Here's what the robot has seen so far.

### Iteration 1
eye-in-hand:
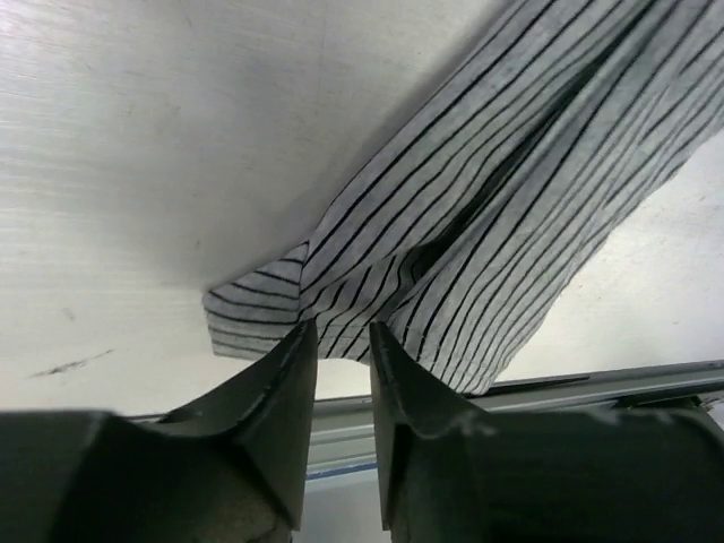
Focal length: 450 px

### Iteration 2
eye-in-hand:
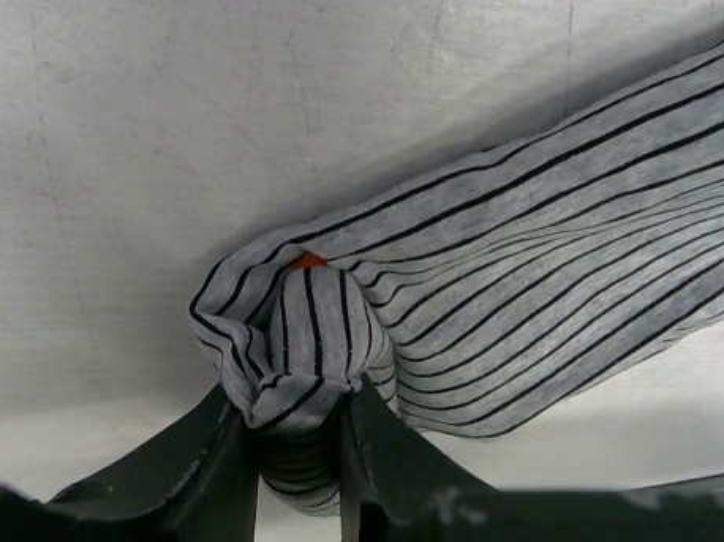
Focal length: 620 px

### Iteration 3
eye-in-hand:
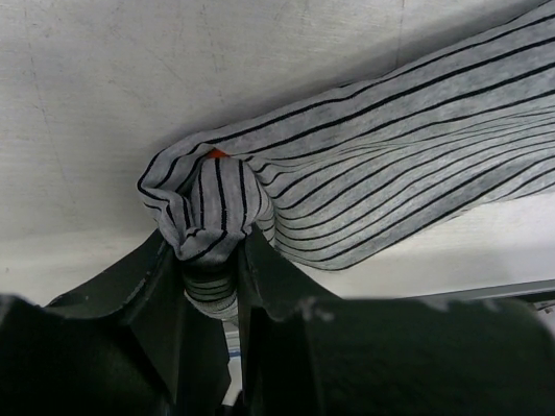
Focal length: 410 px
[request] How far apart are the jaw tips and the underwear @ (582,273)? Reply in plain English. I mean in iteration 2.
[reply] About 7.0 centimetres.
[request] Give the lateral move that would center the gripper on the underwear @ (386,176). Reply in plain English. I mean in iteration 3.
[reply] 6.2 centimetres right, approximately.
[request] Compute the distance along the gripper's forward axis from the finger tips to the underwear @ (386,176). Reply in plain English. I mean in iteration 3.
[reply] Around 1.1 centimetres to go.
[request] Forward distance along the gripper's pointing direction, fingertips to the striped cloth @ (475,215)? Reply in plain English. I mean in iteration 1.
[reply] Looks like 3.2 centimetres.
